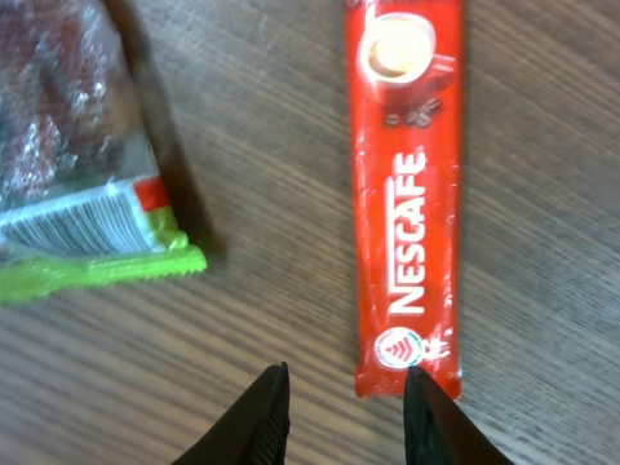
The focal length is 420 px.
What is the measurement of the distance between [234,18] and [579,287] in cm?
12.9

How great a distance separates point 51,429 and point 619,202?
0.21m

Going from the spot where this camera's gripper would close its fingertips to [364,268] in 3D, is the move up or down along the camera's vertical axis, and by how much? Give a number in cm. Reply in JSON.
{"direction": "up", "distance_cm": 2.4}

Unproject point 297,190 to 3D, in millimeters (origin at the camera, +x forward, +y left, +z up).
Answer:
(126, 3, 13)

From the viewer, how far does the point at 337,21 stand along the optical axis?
4.42 inches

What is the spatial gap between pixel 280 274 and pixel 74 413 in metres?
0.10

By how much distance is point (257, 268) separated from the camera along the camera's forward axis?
0.442 ft

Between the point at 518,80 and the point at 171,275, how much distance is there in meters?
0.12

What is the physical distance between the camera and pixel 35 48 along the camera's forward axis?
105 mm

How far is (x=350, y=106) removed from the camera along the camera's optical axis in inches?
4.55

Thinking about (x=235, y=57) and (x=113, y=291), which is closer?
(x=235, y=57)

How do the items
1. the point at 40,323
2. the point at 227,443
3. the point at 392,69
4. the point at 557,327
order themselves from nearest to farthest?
the point at 227,443 < the point at 392,69 < the point at 557,327 < the point at 40,323

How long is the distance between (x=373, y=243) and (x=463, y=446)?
69mm

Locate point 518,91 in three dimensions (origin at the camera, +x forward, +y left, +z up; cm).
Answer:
(11.1, -5.8, 3.9)

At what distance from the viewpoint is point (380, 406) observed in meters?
0.14

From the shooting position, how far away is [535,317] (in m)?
0.13

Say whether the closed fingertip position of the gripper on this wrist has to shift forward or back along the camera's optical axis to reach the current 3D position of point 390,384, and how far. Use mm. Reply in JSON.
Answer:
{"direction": "forward", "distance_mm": 36}

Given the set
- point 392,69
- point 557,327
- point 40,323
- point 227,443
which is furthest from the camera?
point 40,323

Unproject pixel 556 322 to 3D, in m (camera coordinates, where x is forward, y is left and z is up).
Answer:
(0.128, -0.079, -0.029)

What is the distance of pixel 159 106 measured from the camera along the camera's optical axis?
124 millimetres

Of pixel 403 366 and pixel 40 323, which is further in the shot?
pixel 40 323

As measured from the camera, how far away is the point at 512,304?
12.8 centimetres

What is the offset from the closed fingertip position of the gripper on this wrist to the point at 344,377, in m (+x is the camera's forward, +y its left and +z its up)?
(0.047, -0.004, -0.015)

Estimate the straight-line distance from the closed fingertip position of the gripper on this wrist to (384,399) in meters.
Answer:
0.06

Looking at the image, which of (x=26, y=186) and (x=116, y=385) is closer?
(x=26, y=186)

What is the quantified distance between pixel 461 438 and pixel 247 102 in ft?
0.33

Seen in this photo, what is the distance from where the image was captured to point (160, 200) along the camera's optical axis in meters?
0.12
